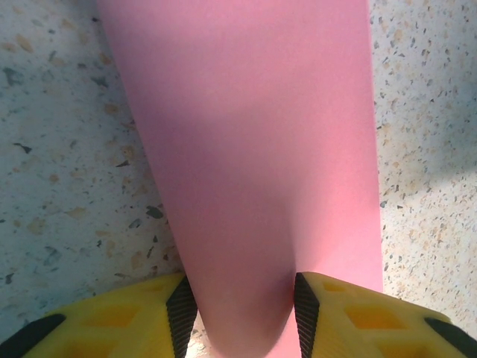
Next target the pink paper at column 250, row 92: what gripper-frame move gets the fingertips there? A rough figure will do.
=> right 2 millimeters / up 57 millimeters / forward 18 millimeters
